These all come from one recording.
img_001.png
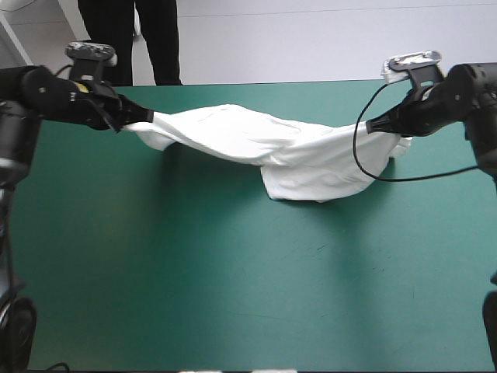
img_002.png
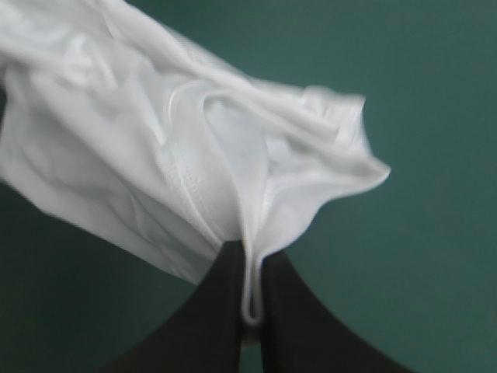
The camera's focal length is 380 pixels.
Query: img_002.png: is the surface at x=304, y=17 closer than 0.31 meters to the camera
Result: nope
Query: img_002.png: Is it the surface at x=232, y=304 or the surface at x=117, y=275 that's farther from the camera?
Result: the surface at x=117, y=275
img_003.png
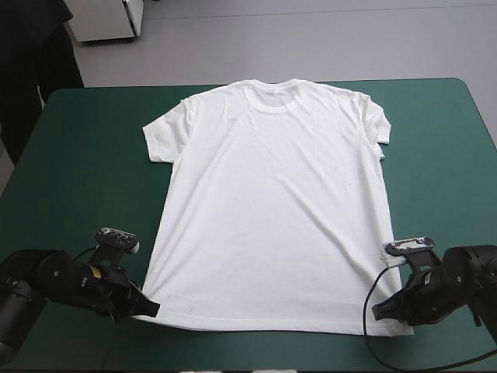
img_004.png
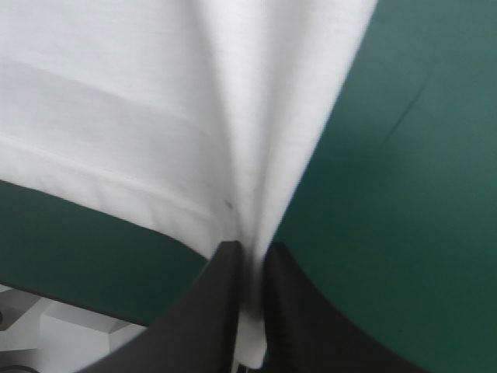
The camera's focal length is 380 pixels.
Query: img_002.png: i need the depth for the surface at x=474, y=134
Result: roughly 0.377 meters
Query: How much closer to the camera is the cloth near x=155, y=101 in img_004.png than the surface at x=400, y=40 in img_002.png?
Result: 0.229 meters
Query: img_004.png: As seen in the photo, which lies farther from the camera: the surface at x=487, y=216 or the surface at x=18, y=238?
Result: the surface at x=18, y=238
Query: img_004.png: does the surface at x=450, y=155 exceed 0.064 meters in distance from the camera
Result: yep
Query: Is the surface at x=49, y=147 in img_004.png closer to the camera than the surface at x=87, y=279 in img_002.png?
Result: yep
